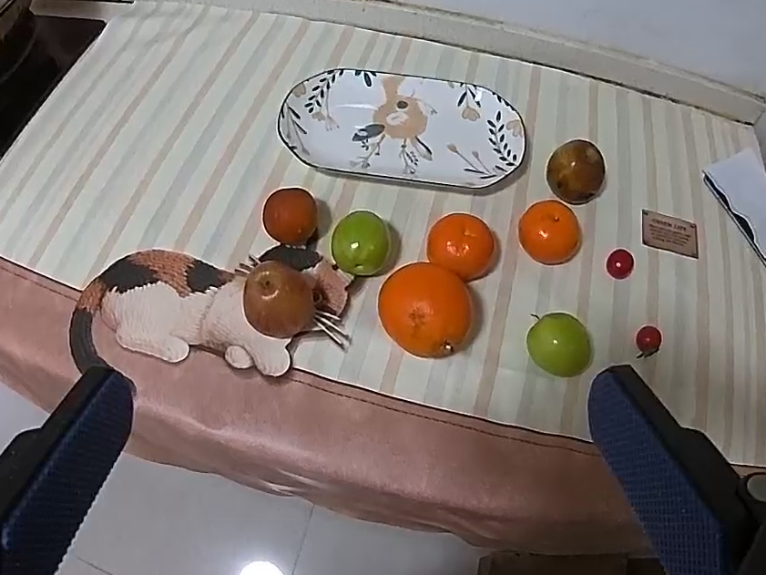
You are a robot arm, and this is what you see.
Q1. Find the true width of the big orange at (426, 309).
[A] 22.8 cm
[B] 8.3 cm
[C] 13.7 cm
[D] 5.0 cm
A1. B

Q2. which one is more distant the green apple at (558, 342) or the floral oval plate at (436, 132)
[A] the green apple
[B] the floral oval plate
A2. B

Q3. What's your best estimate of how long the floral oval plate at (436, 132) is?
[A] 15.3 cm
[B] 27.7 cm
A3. B

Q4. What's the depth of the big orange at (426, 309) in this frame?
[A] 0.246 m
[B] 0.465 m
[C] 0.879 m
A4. B

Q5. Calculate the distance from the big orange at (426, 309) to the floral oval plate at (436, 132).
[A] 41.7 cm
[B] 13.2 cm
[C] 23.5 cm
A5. C

